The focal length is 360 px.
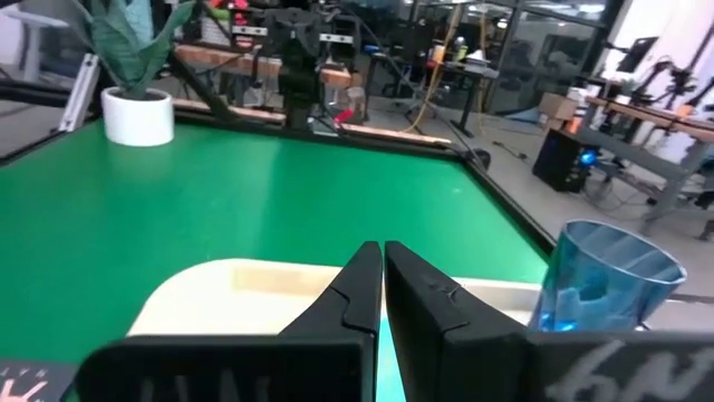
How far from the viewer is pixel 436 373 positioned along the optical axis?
66mm

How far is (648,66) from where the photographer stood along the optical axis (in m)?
3.094

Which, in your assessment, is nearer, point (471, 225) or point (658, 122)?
point (471, 225)

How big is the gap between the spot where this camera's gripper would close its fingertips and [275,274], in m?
0.242

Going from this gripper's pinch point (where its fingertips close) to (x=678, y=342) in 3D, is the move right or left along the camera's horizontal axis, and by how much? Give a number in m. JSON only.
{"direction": "right", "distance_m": 0.022}

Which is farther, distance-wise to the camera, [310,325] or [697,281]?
[697,281]

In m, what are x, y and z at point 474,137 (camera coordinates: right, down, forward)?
(1.316, -0.687, 4.025)

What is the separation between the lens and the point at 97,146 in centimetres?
53.3

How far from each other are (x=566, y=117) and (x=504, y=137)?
2.662ft

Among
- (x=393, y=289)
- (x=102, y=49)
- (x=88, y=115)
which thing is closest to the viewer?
(x=393, y=289)

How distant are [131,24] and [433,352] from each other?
23.94 inches

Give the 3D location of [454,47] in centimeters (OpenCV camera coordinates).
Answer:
(100.1, -153.9, 366.9)

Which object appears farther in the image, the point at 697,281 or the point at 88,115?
the point at 697,281

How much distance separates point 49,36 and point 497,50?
3.901 m

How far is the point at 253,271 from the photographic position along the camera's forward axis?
1.077 ft

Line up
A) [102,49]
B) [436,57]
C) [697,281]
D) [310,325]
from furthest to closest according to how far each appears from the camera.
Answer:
[436,57] → [697,281] → [102,49] → [310,325]

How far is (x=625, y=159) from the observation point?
295.8cm

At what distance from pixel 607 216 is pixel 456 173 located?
2648 mm

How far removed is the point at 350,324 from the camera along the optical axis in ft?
0.202

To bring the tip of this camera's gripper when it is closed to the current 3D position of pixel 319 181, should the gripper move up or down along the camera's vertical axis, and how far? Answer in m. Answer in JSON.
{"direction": "up", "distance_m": 0.047}

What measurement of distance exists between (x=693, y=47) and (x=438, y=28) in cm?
212.2

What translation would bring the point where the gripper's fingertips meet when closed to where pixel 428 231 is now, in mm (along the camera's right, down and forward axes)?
(87, 23, 374)

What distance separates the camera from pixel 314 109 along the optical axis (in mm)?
738

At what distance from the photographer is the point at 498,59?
4.041m

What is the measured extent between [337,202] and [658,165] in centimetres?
312.6

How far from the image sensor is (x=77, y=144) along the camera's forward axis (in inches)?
20.83

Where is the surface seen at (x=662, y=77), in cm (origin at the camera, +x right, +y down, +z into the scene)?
(250.4, -99.9, 294.9)
